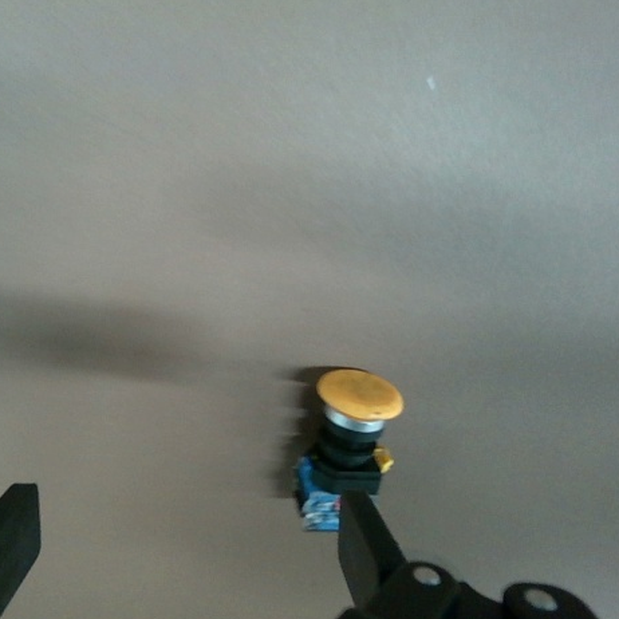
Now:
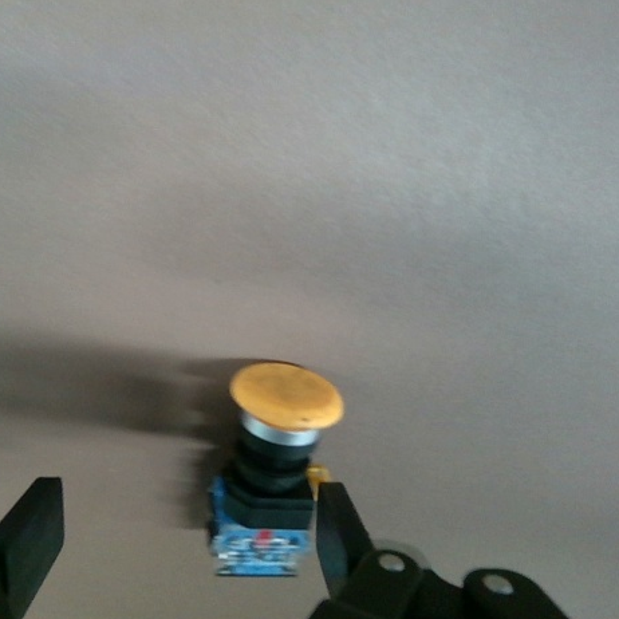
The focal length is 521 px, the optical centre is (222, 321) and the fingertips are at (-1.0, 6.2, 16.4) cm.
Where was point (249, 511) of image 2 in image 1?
[331, 481]
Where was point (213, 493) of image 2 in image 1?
[300, 469]
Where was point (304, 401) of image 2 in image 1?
[375, 399]
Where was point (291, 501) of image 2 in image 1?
[364, 474]
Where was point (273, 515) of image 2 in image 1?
[350, 484]
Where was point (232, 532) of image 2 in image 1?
[318, 497]
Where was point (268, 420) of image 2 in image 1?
[347, 412]
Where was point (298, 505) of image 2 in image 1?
[369, 477]
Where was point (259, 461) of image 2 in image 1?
[339, 443]
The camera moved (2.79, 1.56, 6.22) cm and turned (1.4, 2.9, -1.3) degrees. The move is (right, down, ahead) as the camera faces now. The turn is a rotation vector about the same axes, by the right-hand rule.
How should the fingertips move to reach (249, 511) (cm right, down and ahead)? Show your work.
Same point in image 1: (331, 481)
Lens distortion: small
Corrected for the turn = (331, 481) rotated by (-1.4, -2.9, 1.3) degrees = (301, 496)
Shift in x = 301 - 249 = 52 px
Pixels from centre = 301 - 222 = 79 px
Depth = (focal length * move right - pixels from centre * move ahead) / shift = (521 * 2.79 - 79 * 6.22) / 52 = (1453.59 - 491.38) / 52 = 962.21 / 52 = 18.5 cm
Right of the camera = (x - centre x) * depth / focal length = (249 - 222) * 18.5 / 521 = 1.0 cm
Down from the camera = (y - centre y) * depth / focal length = (511 - 321) * 18.5 / 521 = 6.7 cm
From the fingertips = (right, down, depth) - fingertips = (1.0, 6.7, 18.5) - (-1.0, 6.2, 16.4) = (2.0, 0.5, 2.1) cm
Between the fingers? no
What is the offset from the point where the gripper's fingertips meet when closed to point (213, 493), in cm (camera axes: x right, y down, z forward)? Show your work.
Same point in image 1: (300, 469)
Lens distortion: small
Corrected for the turn = (300, 469) rotated by (-1.4, -2.9, 1.3) degrees = (270, 483)
Shift in x = 270 - 213 = 57 px
Pixels from centre = 270 - 222 = 48 px
Depth = (focal length * move right - pixels from centre * move ahead) / shift = (521 * 2.79 - 48 * 6.22) / 57 = (1453.59 - 298.56) / 57 = 1155.03 / 57 = 20.3 cm
Right of the camera = (x - centre x) * depth / focal length = (213 - 222) * 20.3 / 521 = -0.4 cm
Down from the camera = (y - centre y) * depth / focal length = (493 - 321) * 20.3 / 521 = 6.7 cm
From the fingertips = (right, down, depth) - fingertips = (-0.4, 6.7, 20.3) - (-1.0, 6.2, 16.4) = (0.6, 0.5, 3.9) cm
Between the fingers? no
